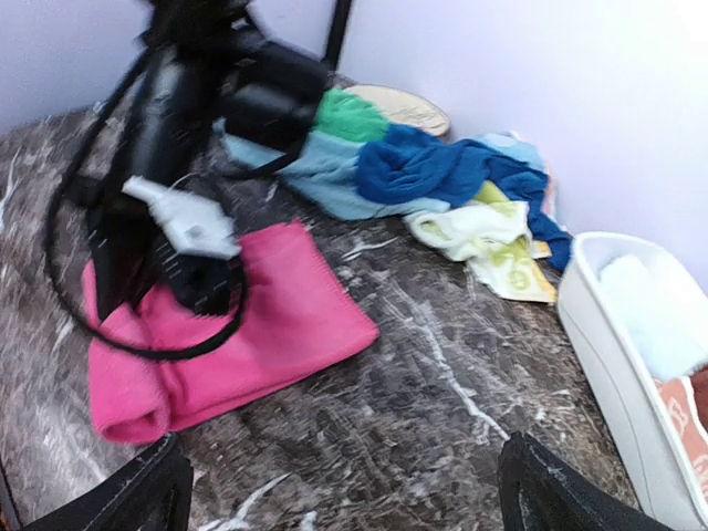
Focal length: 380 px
Is distance camera to the green towel at (x=347, y=115) smaller than 120 cm? Answer yes or no.
=> Yes
Could you estimate how much farther the surface at (x=565, y=387) is from the camera than the surface at (x=570, y=485)?
=> 25.0 cm
Work out how far the surface at (x=498, y=353) is from the camera's viewpoint.
=> 32.4 cm
Looking at this photo, is the surface at (x=434, y=470) or the surface at (x=613, y=334) farther from where the picture was taken?
=> The surface at (x=613, y=334)
